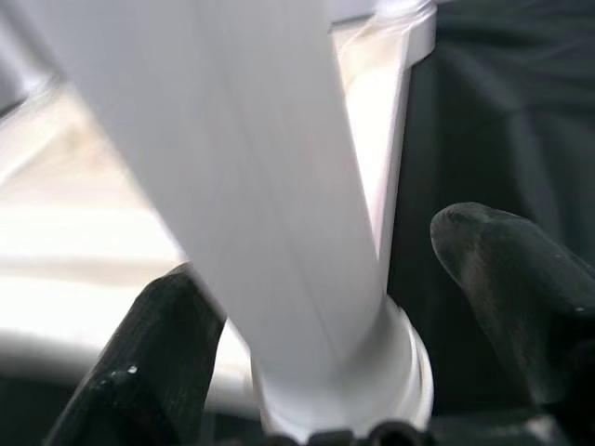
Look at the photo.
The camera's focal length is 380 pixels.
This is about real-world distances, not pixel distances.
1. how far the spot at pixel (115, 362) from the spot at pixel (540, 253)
Approximately 76 mm.
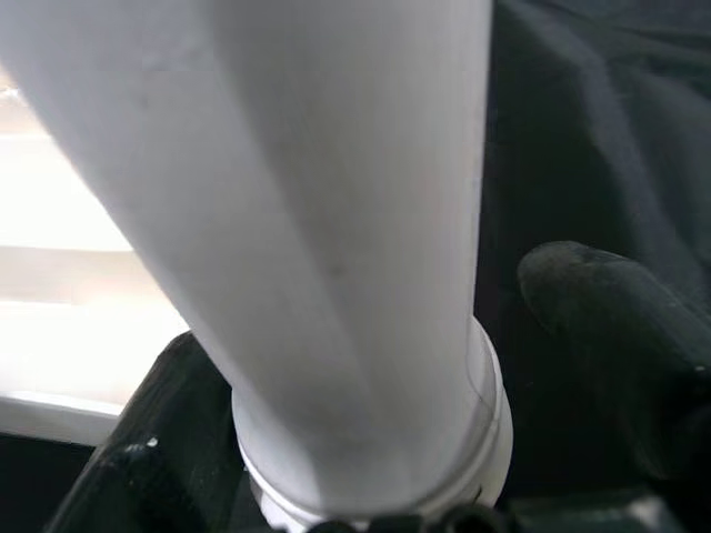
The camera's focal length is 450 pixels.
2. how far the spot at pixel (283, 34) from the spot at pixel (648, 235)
Approximately 177 mm.
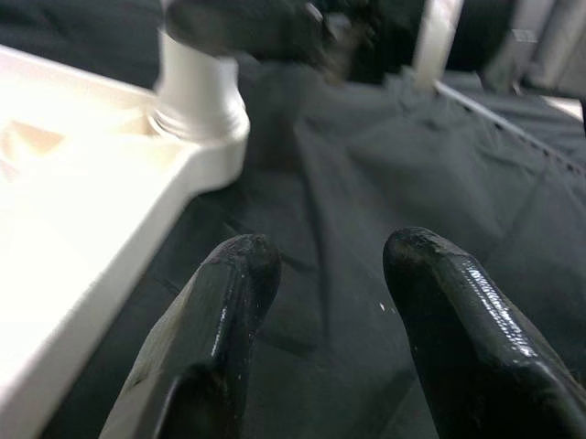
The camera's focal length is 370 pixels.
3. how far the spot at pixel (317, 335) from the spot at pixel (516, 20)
Approximately 137 mm.
